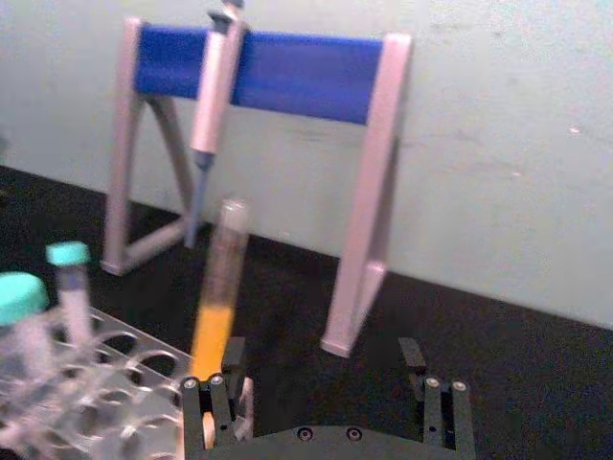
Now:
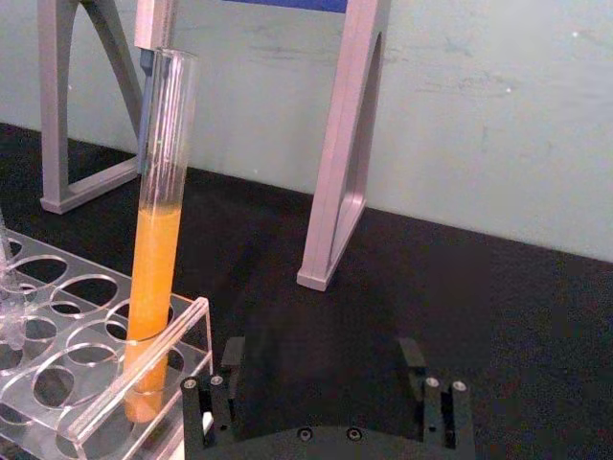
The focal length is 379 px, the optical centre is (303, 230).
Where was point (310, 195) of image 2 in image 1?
[337, 259]
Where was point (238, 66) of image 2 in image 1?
[273, 145]
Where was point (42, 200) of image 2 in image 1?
[103, 263]
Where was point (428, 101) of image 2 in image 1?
[443, 180]
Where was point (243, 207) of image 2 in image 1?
[276, 270]
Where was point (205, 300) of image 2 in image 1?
[247, 378]
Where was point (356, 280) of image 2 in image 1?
[375, 346]
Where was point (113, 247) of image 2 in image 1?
[164, 309]
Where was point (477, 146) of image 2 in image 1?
[489, 220]
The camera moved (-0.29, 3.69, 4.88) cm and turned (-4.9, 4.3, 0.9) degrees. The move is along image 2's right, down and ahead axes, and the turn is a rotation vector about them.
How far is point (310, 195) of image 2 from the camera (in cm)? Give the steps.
Match in image 1: (337, 259)
Lens distortion: small
With the camera's turn undone = (337, 259) rotated by (4.9, -4.3, -0.9) degrees = (309, 226)
Disparity in y = 226 - 195 = 31 px
Pixels from centre = 226 - 230 = -4 px
Depth = (focal length * move down - pixels from centre * move ahead) / disparity = (379 * 3.69 - (-4) * 4.88) / 31 = (1398.51 - (-19.52)) / 31 = 1418.03 / 31 = 45.7 cm
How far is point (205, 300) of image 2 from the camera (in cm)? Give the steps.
Match in image 1: (247, 378)
Lens distortion: small
With the camera's turn undone = (247, 378) rotated by (4.9, -4.3, -0.9) degrees = (222, 345)
Disparity in y = 345 - 300 = 45 px
Pixels from centre = 345 - 230 = 115 px
Depth = (focal length * move down - pixels from centre * move ahead) / disparity = (379 * 3.69 - 115 * 4.88) / 45 = (1398.51 - 561.2) / 45 = 837.31 / 45 = 18.6 cm
